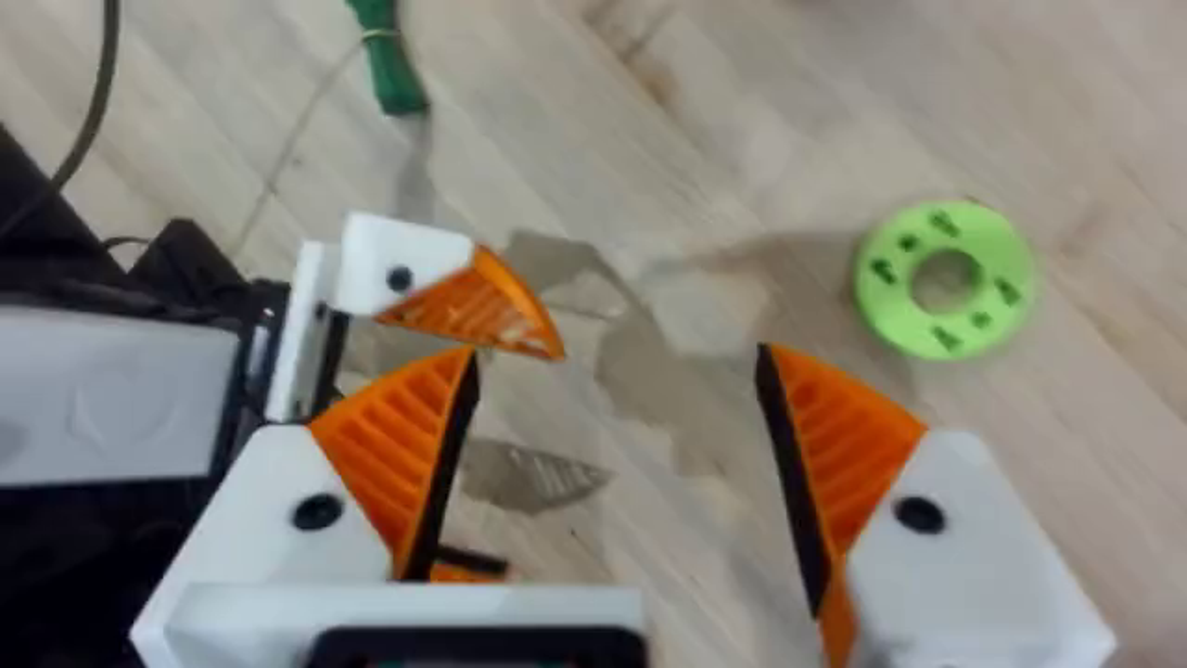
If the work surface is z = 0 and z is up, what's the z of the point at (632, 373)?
0.0 in
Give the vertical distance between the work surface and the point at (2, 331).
10.4 in
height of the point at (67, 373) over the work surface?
9.8 in
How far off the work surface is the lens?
16.5 in
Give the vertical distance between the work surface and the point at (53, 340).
9.9 in
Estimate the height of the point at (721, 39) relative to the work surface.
0.0 in
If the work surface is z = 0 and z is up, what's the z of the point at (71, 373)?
9.7 in
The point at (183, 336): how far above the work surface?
8.5 in
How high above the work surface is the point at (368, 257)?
7.1 in
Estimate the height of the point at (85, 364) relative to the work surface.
9.6 in
